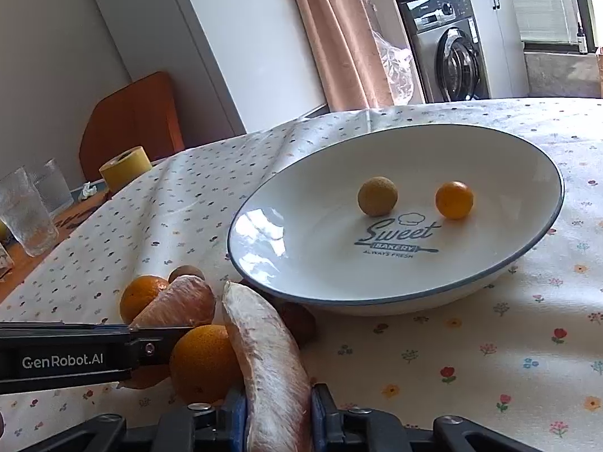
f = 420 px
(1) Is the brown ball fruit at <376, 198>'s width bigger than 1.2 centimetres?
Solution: yes
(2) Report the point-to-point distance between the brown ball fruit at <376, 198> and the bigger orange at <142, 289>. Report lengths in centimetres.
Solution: 16.3 centimetres
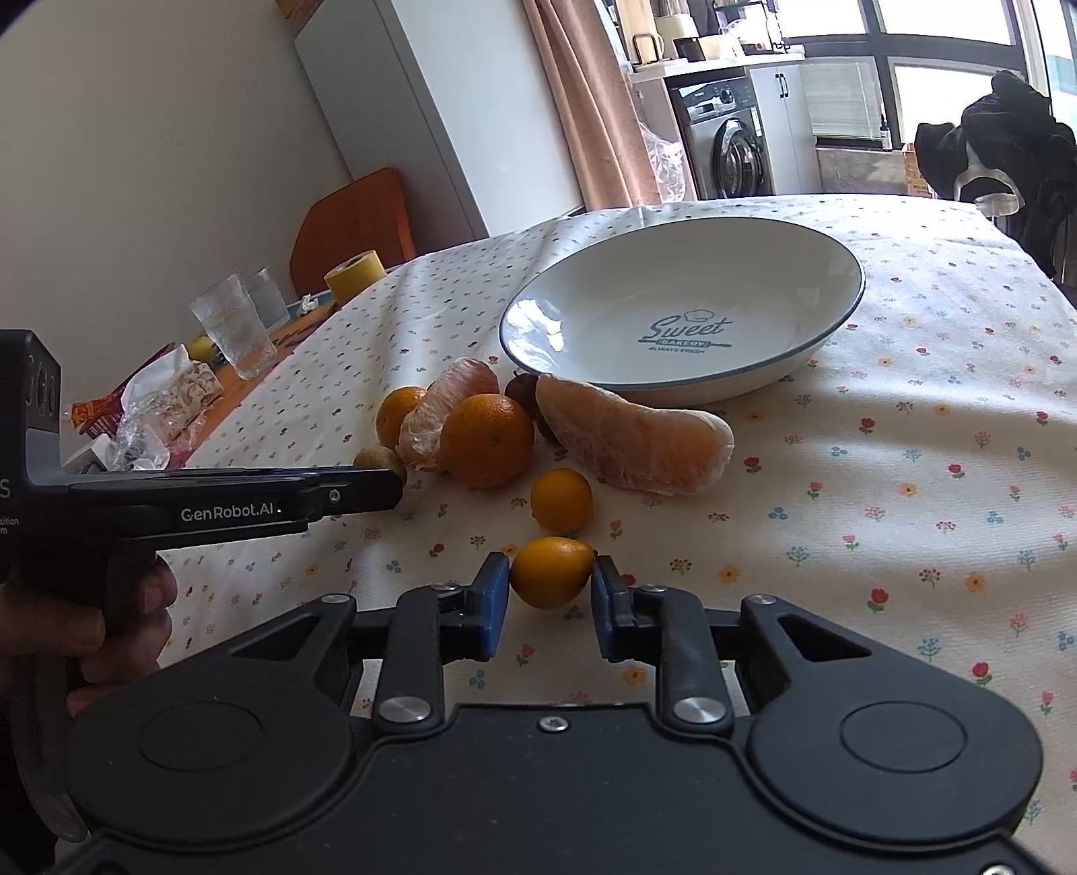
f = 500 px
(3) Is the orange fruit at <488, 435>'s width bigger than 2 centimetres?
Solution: yes
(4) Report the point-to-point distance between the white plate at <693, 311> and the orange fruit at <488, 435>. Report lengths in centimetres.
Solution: 15.5 centimetres
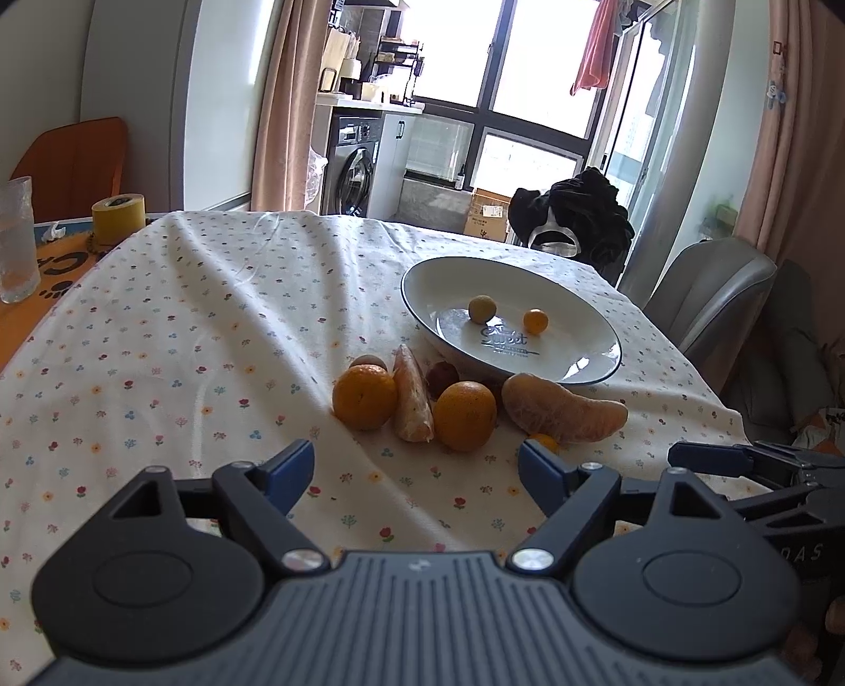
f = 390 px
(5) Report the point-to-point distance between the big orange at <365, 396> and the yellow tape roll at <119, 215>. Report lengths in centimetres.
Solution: 42.6 centimetres
